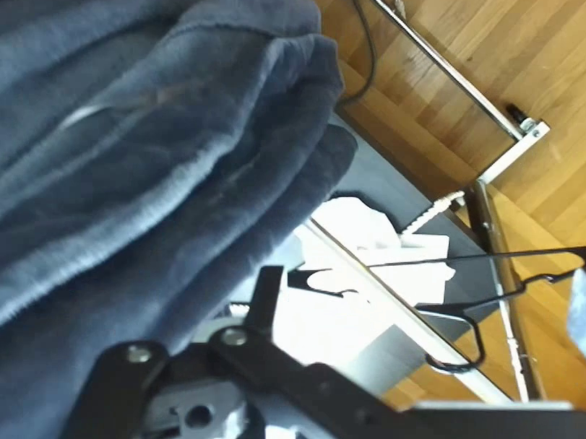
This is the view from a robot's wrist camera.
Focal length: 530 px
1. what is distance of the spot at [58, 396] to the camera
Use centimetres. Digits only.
21.8
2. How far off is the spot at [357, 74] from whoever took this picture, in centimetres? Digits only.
122.7
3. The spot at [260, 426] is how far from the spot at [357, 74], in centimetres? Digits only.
119.8
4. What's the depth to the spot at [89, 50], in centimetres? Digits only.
36.4
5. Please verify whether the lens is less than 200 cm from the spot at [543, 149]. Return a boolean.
true
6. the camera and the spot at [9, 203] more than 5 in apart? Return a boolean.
true
